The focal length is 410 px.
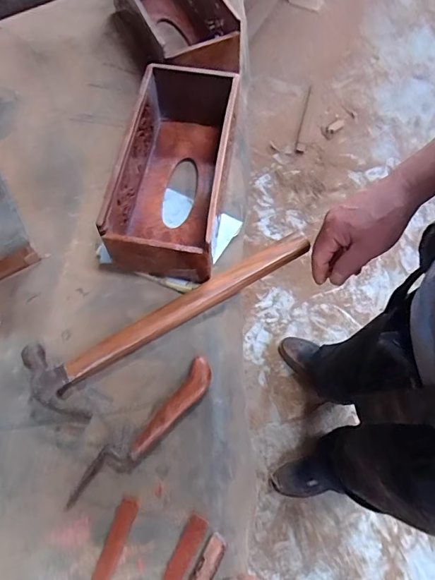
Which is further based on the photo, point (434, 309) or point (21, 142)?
point (21, 142)

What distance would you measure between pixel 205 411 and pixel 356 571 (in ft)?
3.044

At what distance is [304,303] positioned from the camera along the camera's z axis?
4.452 feet

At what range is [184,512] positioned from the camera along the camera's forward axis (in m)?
0.415

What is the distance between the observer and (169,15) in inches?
29.18

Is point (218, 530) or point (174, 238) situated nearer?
point (218, 530)

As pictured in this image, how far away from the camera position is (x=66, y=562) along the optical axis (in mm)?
401

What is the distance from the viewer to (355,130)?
5.494 ft

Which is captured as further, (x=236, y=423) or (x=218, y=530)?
(x=236, y=423)

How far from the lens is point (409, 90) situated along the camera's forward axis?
175.1cm

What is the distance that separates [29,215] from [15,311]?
13.9cm

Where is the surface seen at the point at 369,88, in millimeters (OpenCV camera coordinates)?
(658, -871, 1792)

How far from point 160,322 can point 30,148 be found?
1.134ft

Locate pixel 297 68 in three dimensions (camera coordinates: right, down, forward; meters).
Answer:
(0.345, -0.956, 1.786)

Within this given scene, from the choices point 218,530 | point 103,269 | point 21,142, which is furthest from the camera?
point 21,142

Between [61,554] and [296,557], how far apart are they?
88.0cm

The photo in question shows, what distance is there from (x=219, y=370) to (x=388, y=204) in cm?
25.3

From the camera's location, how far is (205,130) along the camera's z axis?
61.7 centimetres

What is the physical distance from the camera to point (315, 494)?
1.131 metres

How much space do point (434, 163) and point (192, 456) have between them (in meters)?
0.382

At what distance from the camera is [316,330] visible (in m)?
1.337

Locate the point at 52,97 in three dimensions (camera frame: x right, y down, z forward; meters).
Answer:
(-0.255, -0.298, 0.643)

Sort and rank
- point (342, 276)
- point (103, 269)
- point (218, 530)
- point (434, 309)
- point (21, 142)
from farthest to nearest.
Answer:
1. point (21, 142)
2. point (103, 269)
3. point (342, 276)
4. point (218, 530)
5. point (434, 309)
